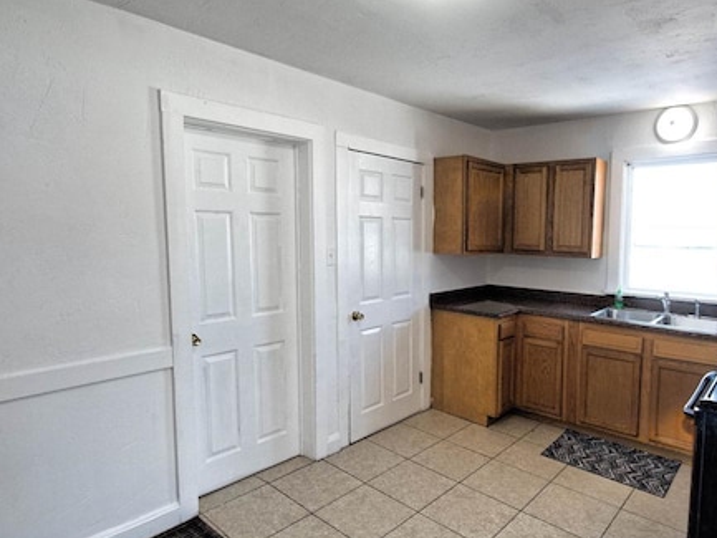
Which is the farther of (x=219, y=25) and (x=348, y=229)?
(x=348, y=229)

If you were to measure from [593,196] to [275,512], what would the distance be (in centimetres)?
299

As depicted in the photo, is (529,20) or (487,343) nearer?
(529,20)

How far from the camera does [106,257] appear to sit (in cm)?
218

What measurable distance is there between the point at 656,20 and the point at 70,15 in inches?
96.7

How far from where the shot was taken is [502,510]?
7.93 feet

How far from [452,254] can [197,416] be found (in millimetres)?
2166

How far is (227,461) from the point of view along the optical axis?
9.20ft

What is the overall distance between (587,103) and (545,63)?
0.95m

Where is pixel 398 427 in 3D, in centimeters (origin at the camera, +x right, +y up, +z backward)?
(31, -118, -349)

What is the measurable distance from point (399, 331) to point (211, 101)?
2.03m

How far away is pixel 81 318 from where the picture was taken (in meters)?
2.13

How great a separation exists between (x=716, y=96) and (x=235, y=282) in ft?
10.8

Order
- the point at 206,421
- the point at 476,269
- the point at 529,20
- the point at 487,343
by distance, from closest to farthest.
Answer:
the point at 529,20
the point at 206,421
the point at 487,343
the point at 476,269

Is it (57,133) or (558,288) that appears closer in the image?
(57,133)

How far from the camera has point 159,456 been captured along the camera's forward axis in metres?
2.37

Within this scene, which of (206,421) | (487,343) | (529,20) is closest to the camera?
(529,20)

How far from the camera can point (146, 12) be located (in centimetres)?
216

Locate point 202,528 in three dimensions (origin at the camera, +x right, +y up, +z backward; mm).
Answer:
(-746, -1275, -2415)

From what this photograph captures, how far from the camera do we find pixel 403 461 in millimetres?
2992

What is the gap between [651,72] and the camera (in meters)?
2.49

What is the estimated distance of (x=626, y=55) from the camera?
2284mm

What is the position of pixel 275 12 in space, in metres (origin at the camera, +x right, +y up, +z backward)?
(-0.34, 1.10, -2.05)
